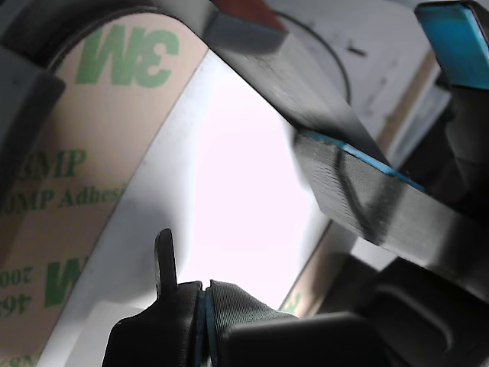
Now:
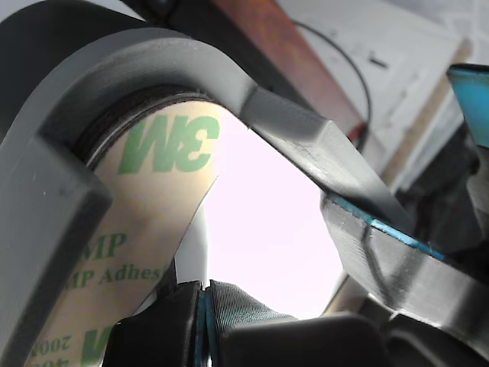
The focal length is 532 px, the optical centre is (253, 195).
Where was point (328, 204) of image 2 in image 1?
[300, 139]
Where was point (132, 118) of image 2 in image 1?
[89, 27]
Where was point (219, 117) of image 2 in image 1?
[178, 32]
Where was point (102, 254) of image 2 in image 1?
[61, 172]
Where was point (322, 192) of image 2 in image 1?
[292, 128]
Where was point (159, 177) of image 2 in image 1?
[118, 89]
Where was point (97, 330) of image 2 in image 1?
[60, 263]
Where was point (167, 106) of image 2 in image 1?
[124, 16]
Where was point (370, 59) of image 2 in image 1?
[349, 48]
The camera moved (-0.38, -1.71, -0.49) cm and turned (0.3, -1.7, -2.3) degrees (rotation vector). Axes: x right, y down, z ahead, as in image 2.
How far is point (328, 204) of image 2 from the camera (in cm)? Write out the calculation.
In image 1: (300, 139)
Lens distortion: small
Corrected for the turn = (300, 139) rotated by (-0.3, 1.7, 2.3) degrees = (318, 144)
Parallax in y = 144 − 204 = -60 px
Pixels from centre = 144 − 195 = -51 px
Depth = (focal length × move down − pixels from centre × move ahead) / parallax = (532 × (-1.71) − (-51) × (-0.49)) / (-60) = (-909.72 − 24.99) / (-60) = -934.71 / (-60) = 15.6 cm
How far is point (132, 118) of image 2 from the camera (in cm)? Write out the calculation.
In image 1: (89, 27)
Lens distortion: too large to triangulate
Depth by eye ≈ 9.2 cm
